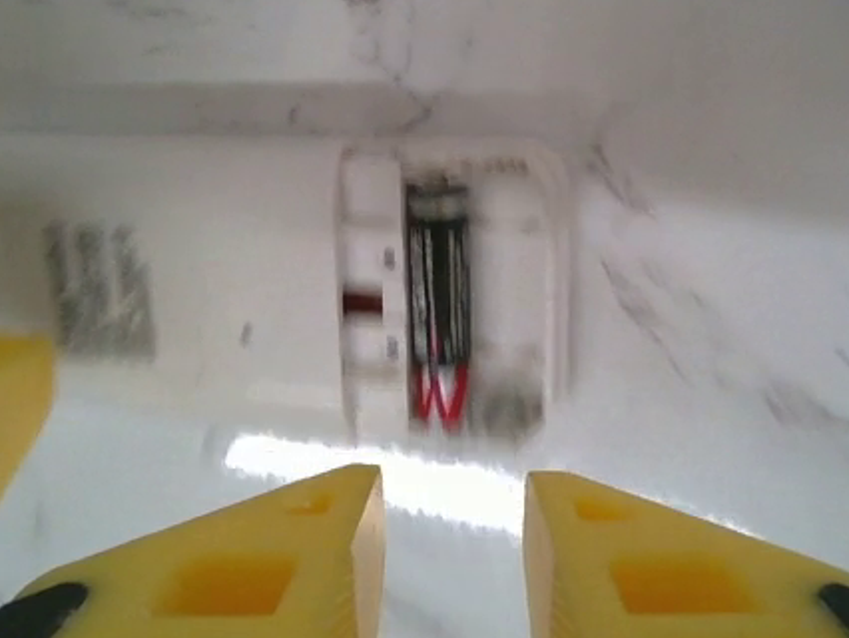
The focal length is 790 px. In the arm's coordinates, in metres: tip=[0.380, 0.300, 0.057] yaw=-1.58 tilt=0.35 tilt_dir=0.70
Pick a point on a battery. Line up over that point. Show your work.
Battery: pixel (437, 300)
Going straight down, the gripper lands at: (520, 358)
Offset right in the picture ≈ -0.012 m
Offset up in the picture ≈ 0.014 m
Picture right, in the arm's axes = (cos(yaw), sin(yaw)) = (cos(-1.58), sin(-1.58)) = (-0.009, -1.000)
Picture up, in the arm's axes = (-sin(yaw), cos(yaw)) = (1.000, -0.009)
Move = offset right × picture right + offset up × picture up = -0.012 × (-0.009, -1.000) + 0.014 × (1.000, -0.009) = (0.014, 0.012) m
Target = tip + move = (0.380, 0.300) + (0.014, 0.012) = (0.394, 0.312) m
Distance to move = √(0.014² + 0.012²) = 0.018 m
Lined up before moving (within 0.02 m)? 0.018 < 0.02, so yes
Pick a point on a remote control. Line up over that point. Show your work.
Remote control: pixel (192, 288)
Going straight down, the gripper lands at: (520, 358)
Offset right in the picture ≈ -0.055 m
Offset up in the picture ≈ 0.014 m
Picture right, in the arm's axes = (cos(yaw), sin(yaw)) = (cos(-1.58), sin(-1.58)) = (-0.009, -1.000)
Picture up, in the arm's axes = (-sin(yaw), cos(yaw)) = (1.000, -0.009)
Move = offset right × picture right + offset up × picture up = -0.055 × (-0.009, -1.000) + 0.014 × (1.000, -0.009) = (0.014, 0.055) m
Target = tip + move = (0.380, 0.300) + (0.014, 0.055) = (0.394, 0.355) m
Distance to move = √(0.014² + 0.055²) = 0.057 m
Lined up before moving (within 0.02 m)? 0.057 ≥ 0.02, so no
